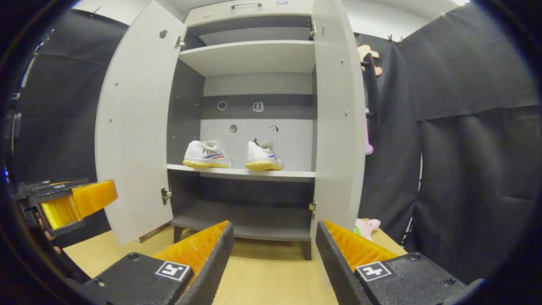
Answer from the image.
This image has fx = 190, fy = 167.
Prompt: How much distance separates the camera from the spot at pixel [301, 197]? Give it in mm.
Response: Around 708 millimetres.

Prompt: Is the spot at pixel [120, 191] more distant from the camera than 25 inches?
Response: No.

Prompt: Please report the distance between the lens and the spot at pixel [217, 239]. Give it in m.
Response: Around 0.112 metres.

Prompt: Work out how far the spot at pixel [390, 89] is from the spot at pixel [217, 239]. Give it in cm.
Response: Around 122.8 centimetres.

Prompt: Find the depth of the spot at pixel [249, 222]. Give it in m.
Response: Around 0.540 metres.

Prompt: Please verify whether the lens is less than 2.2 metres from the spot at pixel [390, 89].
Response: Yes.

